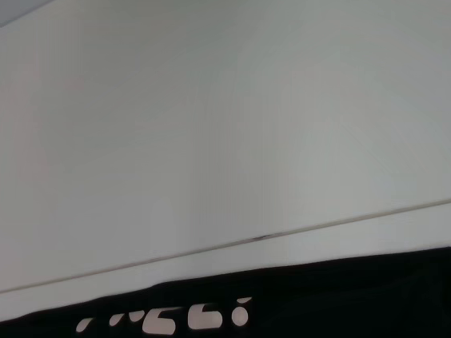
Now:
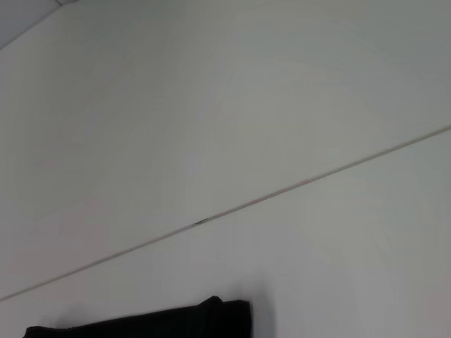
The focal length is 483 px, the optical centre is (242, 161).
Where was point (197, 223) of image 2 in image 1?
[256, 238]
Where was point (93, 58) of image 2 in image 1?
[138, 35]
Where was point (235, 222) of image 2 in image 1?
[306, 245]
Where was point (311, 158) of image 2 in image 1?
[409, 183]
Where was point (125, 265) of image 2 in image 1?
[162, 274]
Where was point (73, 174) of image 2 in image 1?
[105, 159]
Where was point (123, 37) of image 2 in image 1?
[175, 17]
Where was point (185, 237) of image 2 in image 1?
[241, 253]
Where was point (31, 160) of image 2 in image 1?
[56, 136]
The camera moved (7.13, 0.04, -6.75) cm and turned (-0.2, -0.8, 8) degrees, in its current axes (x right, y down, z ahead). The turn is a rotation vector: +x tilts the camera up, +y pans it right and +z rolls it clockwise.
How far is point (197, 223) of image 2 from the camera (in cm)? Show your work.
Same point in image 1: (256, 238)
Lens distortion: small
With the camera's turn undone = (256, 238) rotated by (0.2, 0.8, -8) degrees = (273, 233)
Shift in x = 273 − 197 = 76 px
Pixels from centre = 273 − 242 = 31 px
Depth = (focal length × move right − pixels from centre × move ahead) ÷ shift = (483 × 7.13 − 31 × (-6.75)) ÷ 76 = (3443.79 − (-209.25)) ÷ 76 = 3653.04 ÷ 76 = 48.1 cm
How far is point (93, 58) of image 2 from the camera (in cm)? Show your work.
Same point in image 1: (138, 35)
Lens distortion: small
With the camera's turn undone = (138, 35) rotated by (0.2, 0.8, -8) degrees = (128, 49)
Shift in x = 128 − 93 = 35 px
Pixels from centre = 128 − 242 = -114 px
Depth = (focal length × move right − pixels from centre × move ahead) ÷ shift = (483 × 7.13 − (-114) × (-6.75)) ÷ 35 = (3443.79 − 769.5) ÷ 35 = 2674.29 ÷ 35 = 76.4 cm
